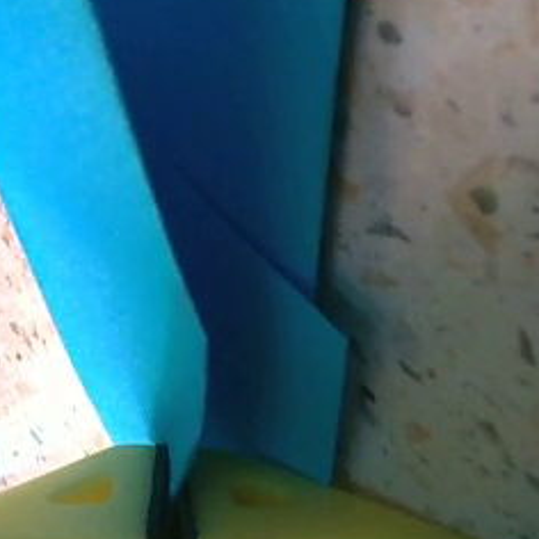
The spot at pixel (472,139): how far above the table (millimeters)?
Approximately 0 mm
